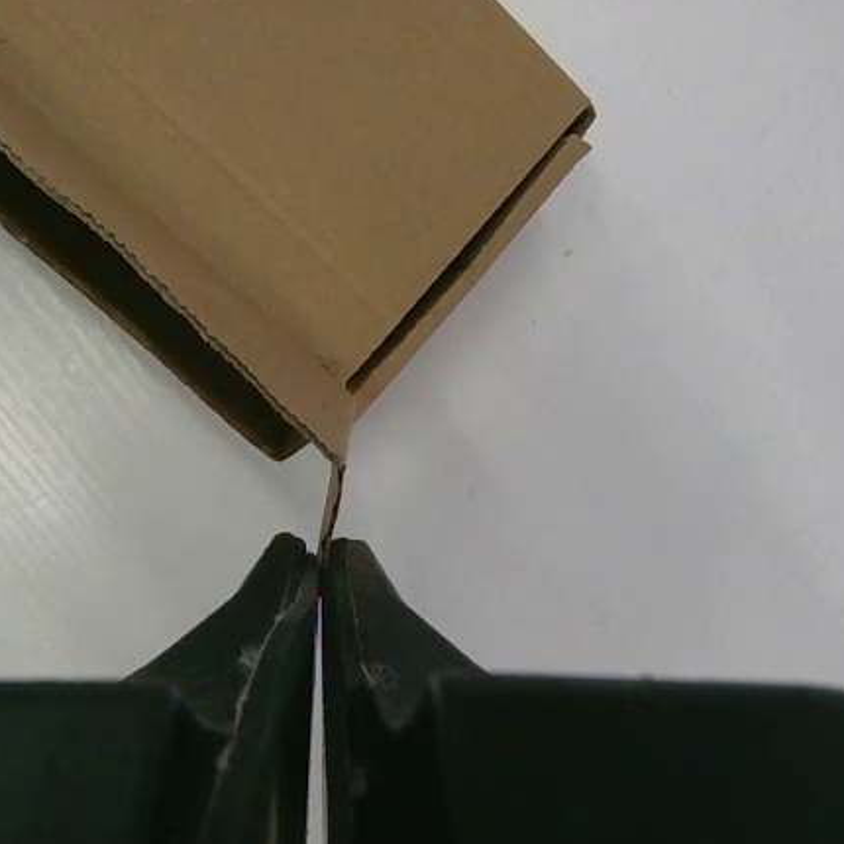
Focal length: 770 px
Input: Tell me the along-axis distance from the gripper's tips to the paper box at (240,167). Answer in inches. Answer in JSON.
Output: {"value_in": 3}
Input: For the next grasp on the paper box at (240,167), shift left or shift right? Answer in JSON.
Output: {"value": "left"}
